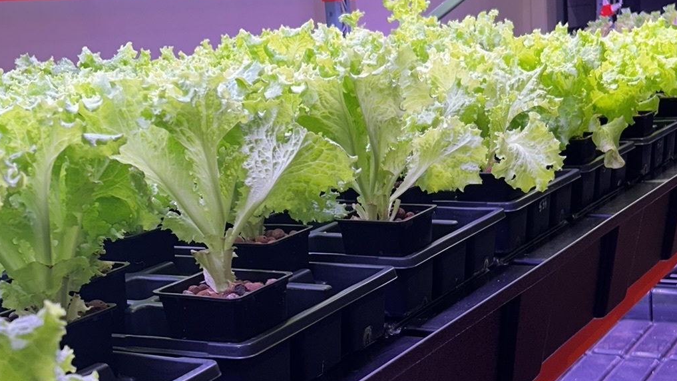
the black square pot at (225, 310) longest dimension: 3.4 in
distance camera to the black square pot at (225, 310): 36.7 in
